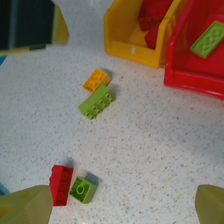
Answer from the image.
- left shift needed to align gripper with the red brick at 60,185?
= Yes.
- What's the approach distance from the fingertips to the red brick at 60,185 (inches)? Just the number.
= 6.7
